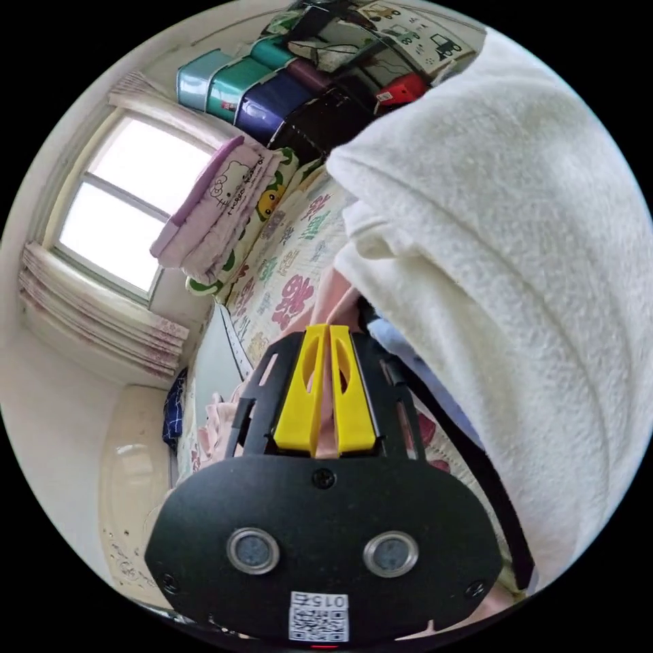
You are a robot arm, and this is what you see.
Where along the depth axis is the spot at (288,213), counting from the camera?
Roughly 1.21 m
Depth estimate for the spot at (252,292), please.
Roughly 1.08 m
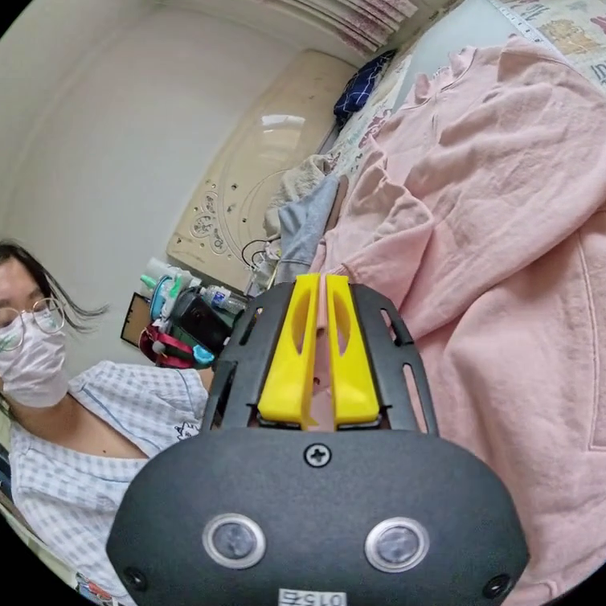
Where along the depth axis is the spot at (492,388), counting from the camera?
Roughly 0.18 m
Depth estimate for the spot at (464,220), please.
Roughly 0.27 m
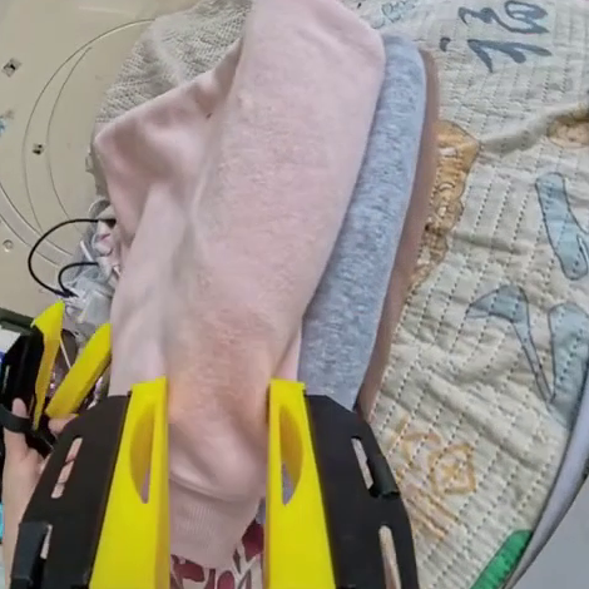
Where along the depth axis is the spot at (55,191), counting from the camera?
Roughly 1.08 m
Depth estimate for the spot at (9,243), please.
Roughly 1.03 m
